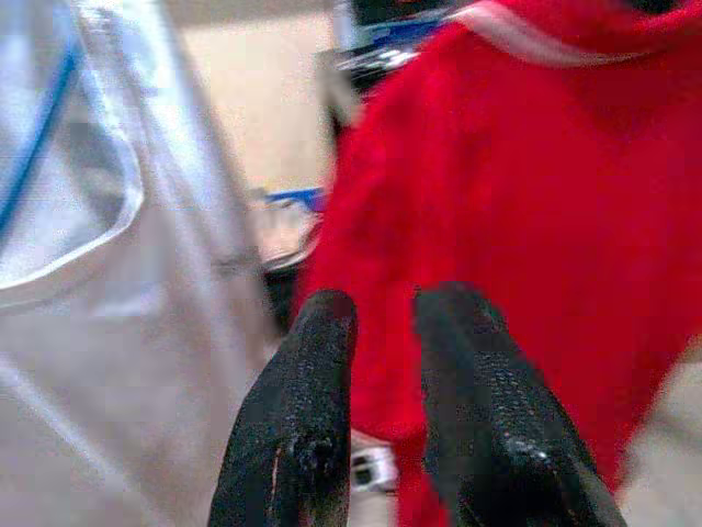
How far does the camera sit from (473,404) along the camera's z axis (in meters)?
0.065

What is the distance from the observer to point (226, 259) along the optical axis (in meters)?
0.289

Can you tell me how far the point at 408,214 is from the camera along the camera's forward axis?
28.7 centimetres

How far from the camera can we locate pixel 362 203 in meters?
0.279

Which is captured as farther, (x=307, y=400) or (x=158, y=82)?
(x=158, y=82)

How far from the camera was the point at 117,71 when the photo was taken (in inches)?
9.57

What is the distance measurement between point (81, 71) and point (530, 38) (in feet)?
0.812

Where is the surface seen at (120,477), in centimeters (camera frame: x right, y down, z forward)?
(-13.6, 13.0, 26.0)

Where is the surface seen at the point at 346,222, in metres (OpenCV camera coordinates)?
(-0.003, -0.022, 0.284)

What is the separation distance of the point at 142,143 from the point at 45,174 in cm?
5.0

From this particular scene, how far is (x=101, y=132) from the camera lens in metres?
0.241

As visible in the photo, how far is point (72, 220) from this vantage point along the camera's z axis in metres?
0.232

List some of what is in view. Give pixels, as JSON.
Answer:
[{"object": "red cloth", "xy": [525, 187]}]

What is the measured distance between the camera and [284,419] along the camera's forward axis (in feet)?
0.199

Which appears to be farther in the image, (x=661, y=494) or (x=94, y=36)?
(x=661, y=494)

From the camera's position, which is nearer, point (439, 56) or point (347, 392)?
point (347, 392)

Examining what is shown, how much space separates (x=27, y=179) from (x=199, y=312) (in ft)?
0.374

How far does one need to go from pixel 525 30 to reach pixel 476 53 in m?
0.028
